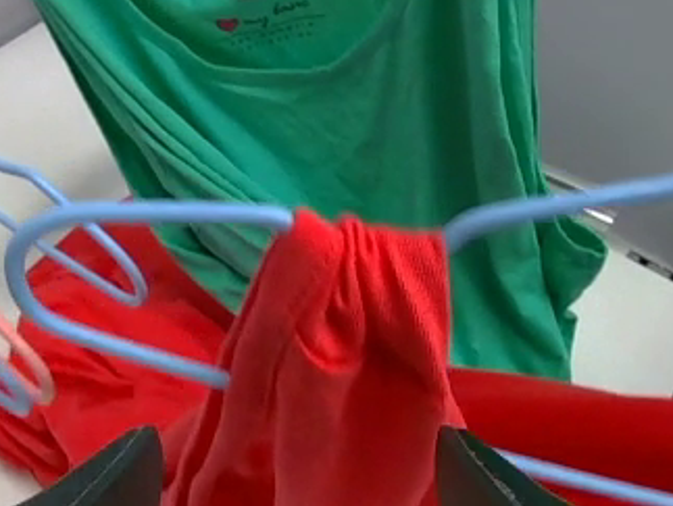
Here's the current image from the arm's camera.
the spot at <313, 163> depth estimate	0.514 meters
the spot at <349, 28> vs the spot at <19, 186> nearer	the spot at <349, 28>
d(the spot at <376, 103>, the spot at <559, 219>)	0.136 meters
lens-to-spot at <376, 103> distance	0.481 meters
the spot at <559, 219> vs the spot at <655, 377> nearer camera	the spot at <559, 219>
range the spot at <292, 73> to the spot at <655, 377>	0.367 meters
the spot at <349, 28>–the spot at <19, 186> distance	0.381 meters
